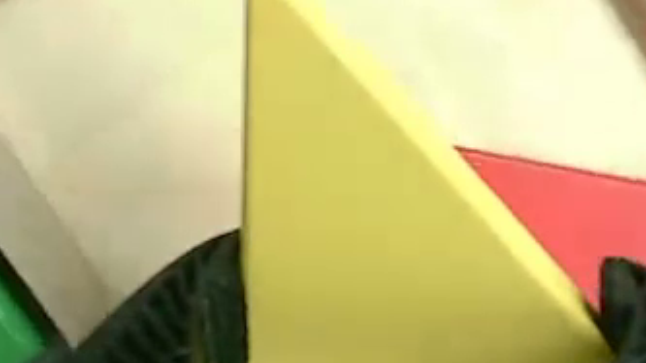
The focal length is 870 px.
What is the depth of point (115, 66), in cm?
14.2
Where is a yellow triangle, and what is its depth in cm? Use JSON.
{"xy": [416, 325], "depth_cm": 10.9}
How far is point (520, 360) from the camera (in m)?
0.11
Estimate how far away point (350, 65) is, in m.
0.10
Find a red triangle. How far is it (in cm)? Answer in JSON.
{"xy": [586, 218], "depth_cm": 15.0}
